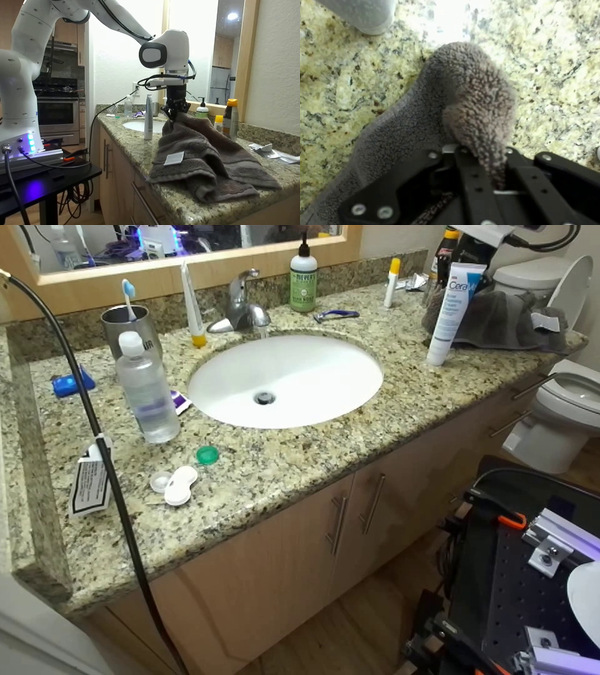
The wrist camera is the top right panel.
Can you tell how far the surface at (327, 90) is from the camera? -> The surface at (327, 90) sits about 19.8 centimetres away.
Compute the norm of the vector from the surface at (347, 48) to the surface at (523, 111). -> approx 18.5 centimetres
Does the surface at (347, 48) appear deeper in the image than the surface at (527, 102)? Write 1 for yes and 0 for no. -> 0
